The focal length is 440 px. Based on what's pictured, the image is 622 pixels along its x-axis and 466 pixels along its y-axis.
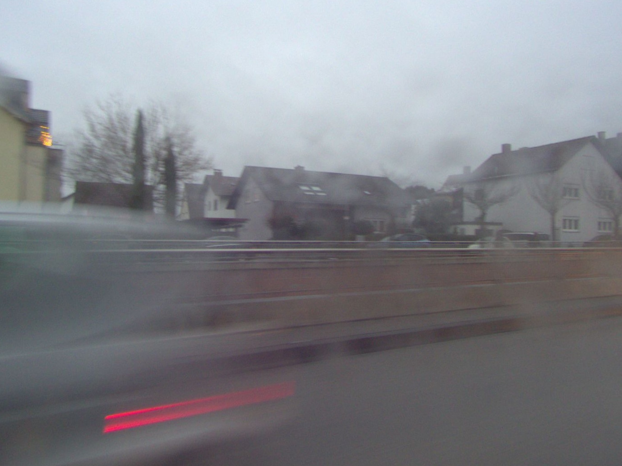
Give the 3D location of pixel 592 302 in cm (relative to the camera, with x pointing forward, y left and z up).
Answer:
(949, -558, -132)

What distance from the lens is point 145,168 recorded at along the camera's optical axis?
26917mm

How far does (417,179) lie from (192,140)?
12.8m

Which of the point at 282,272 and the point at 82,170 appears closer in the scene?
the point at 282,272

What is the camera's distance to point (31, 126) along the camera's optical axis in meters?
20.3

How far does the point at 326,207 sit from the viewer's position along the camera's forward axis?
136ft

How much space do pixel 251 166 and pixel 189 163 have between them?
56.5 ft

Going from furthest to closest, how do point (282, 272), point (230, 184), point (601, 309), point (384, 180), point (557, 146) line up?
point (230, 184)
point (557, 146)
point (384, 180)
point (601, 309)
point (282, 272)

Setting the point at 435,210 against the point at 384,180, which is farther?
the point at 435,210

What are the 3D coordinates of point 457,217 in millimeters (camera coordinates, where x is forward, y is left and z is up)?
(49896, -15647, 1683)

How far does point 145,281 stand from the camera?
2.36 meters

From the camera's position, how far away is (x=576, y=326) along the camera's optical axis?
762 centimetres

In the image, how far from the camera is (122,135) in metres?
25.9

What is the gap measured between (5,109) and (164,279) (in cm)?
2151

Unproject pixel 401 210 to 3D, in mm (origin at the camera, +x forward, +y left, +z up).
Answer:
(47810, -9359, 2361)

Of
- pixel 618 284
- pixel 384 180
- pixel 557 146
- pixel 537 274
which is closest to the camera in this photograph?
pixel 537 274

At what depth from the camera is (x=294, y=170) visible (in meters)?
45.9

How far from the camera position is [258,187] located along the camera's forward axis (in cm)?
3999

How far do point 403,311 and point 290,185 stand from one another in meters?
35.3

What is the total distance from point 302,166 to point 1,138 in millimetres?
32320

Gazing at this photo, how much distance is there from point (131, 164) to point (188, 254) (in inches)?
953

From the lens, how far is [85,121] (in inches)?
943

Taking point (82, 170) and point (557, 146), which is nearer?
point (82, 170)
